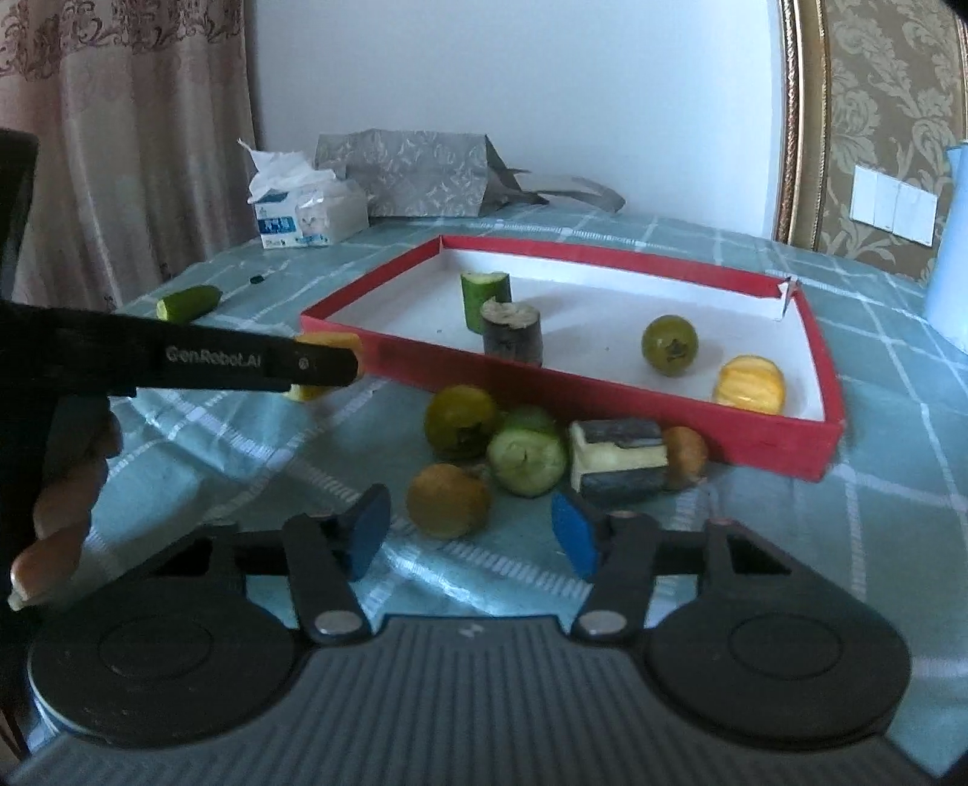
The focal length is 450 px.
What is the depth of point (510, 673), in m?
0.047
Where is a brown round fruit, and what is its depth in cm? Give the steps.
Pixel: (448, 500)
Edge pixels: (406, 494), (490, 510)
Size in the image = √((490 - 406)² + (510 - 494)²) = 86 px
True size ≈ 3.2 cm
Depth = focal length · true size / size in the image = 450 · 3.2 / 86 = 16.7 cm
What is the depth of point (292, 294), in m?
0.405
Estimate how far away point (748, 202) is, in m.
0.633
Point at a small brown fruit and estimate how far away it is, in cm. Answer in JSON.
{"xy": [687, 457], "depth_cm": 17.0}
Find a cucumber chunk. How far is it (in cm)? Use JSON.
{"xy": [527, 454], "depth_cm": 17.6}
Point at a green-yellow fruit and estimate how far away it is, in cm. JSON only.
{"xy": [461, 421], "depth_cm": 19.3}
